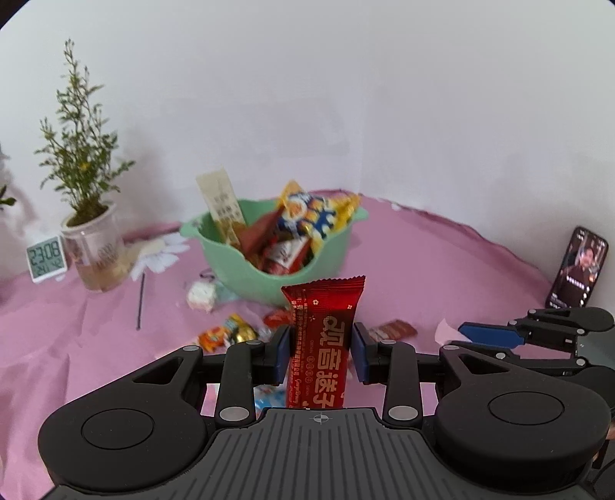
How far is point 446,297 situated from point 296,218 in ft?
0.763

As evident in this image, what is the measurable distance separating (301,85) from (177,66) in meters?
0.272

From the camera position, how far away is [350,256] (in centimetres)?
45.9

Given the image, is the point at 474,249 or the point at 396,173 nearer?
the point at 474,249

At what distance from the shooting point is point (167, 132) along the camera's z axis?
0.445m

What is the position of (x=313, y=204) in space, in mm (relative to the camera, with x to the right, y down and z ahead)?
(-7, -69, 344)

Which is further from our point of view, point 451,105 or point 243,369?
point 451,105

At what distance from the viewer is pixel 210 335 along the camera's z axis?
0.293m

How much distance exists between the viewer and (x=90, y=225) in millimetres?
305

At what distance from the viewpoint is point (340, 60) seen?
21.72 inches

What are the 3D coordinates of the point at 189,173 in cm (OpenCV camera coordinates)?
(-26.0, -17.4, 51.1)

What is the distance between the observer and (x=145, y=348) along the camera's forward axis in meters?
0.271

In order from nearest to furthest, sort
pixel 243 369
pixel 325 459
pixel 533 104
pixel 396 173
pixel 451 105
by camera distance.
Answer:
pixel 325 459 → pixel 243 369 → pixel 533 104 → pixel 451 105 → pixel 396 173

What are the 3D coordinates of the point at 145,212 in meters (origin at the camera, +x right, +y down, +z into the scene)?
(-0.349, -0.096, 0.492)

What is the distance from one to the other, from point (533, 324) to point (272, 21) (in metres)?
0.656

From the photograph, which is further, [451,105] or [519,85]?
[451,105]

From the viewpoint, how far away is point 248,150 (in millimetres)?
560

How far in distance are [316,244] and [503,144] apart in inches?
15.39

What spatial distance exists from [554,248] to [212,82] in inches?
27.41

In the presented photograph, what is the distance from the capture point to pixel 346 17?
491 mm

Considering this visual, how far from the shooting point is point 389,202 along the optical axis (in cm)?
66.5

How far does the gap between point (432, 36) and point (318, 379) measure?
64.9 cm

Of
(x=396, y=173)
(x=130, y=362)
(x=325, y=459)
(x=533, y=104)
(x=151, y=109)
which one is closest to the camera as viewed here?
(x=325, y=459)
